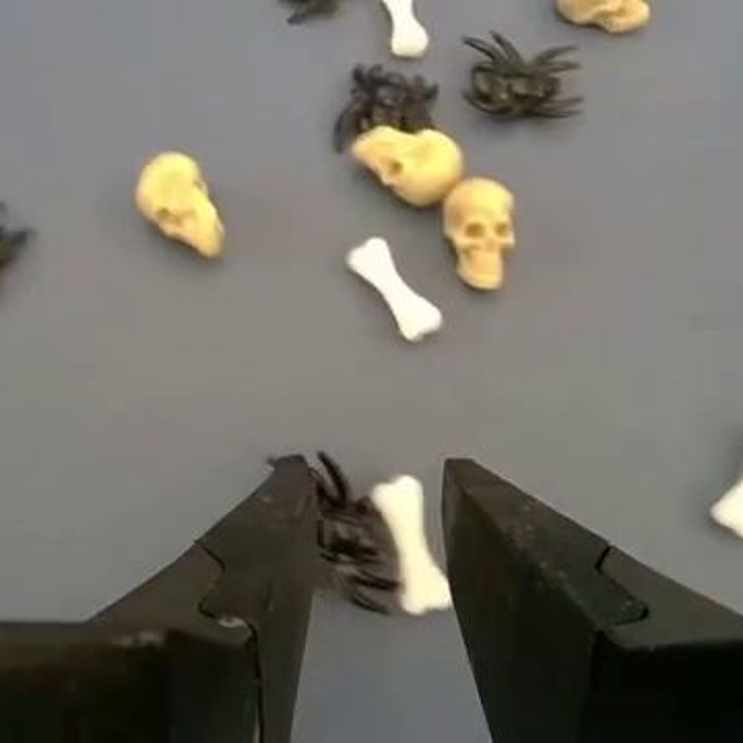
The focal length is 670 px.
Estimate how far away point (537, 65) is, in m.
0.17
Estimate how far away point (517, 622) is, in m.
0.07
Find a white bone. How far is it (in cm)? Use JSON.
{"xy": [417, 316], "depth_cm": 14.4}
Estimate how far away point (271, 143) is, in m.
0.16
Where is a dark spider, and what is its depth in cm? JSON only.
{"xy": [395, 100], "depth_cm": 16.7}
